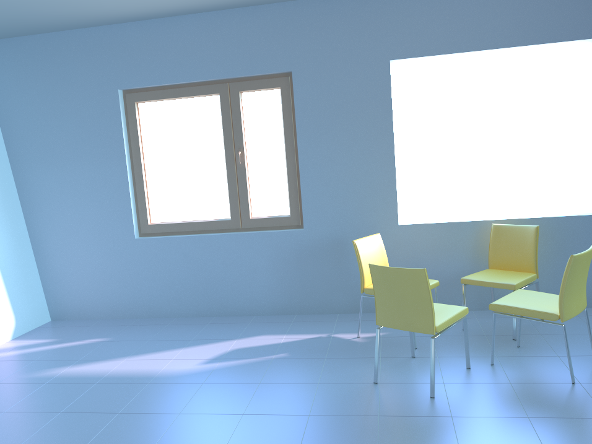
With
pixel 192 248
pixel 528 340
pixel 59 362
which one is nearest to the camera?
pixel 528 340

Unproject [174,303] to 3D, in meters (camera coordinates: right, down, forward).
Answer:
(-1.06, 0.70, 4.75)

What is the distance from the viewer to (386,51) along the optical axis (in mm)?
4181

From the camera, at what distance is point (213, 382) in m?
3.32

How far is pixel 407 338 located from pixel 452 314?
0.82 metres

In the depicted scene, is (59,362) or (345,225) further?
(345,225)

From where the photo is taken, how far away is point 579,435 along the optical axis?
2451 mm

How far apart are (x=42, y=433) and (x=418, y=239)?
289 centimetres

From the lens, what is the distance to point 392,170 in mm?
4295

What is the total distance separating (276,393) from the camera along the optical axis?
10.2ft

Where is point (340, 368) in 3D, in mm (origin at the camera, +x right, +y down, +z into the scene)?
(273, 905, 3389)

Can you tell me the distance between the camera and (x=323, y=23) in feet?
13.9

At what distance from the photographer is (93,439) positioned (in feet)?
8.95

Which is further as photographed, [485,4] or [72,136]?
[72,136]

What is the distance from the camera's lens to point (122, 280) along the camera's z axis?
15.7ft

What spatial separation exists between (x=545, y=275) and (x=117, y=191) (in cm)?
353

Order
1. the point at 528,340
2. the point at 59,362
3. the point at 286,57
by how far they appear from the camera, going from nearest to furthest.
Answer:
1. the point at 528,340
2. the point at 59,362
3. the point at 286,57

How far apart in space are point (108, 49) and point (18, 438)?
3077mm

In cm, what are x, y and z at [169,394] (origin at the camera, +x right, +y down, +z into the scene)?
(-74, 101, 319)

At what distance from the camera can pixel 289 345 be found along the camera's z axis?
386 centimetres

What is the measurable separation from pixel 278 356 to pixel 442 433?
54.2 inches

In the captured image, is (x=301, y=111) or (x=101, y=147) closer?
(x=301, y=111)

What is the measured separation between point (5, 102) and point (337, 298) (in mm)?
3321
